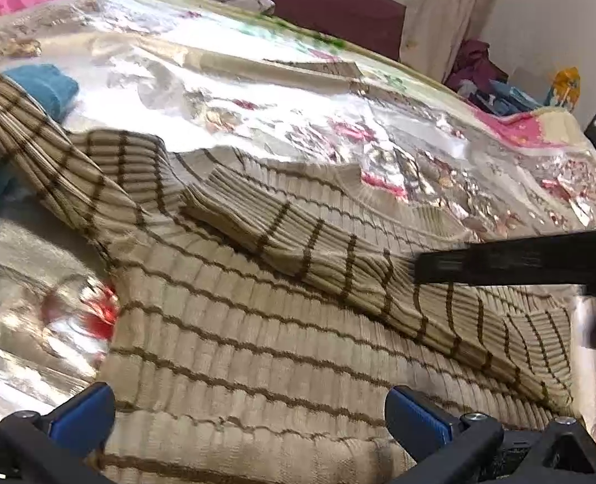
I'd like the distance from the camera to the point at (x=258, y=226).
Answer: 10.3 inches.
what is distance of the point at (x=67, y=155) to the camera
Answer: 8.5 inches.
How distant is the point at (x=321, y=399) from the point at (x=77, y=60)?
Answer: 18.2 inches.
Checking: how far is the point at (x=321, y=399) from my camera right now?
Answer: 7.6 inches.
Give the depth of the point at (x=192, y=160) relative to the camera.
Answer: 12.1 inches.
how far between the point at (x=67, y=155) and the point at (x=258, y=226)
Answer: 4.9 inches.
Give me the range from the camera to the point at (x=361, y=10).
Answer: 72.3 inches.
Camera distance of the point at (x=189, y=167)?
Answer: 11.7 inches.
